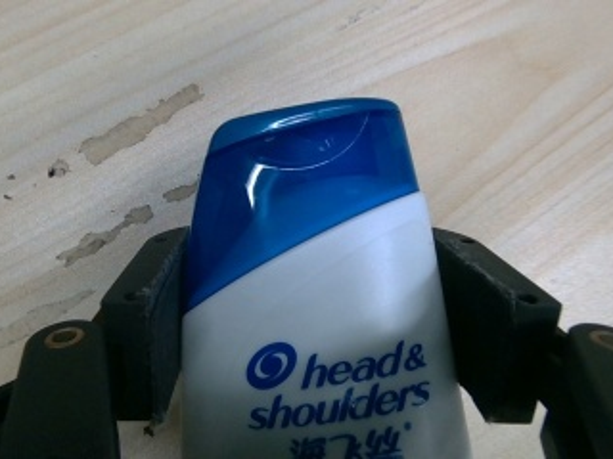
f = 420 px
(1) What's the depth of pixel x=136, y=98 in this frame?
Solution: Around 120 millimeters.
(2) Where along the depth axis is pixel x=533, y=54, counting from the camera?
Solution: Around 141 millimeters.
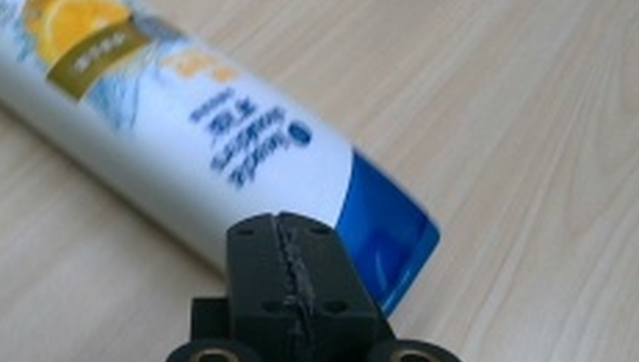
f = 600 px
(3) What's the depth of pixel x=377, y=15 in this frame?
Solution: Around 276 millimeters.
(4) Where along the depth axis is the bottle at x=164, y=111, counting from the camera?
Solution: Around 161 millimeters.
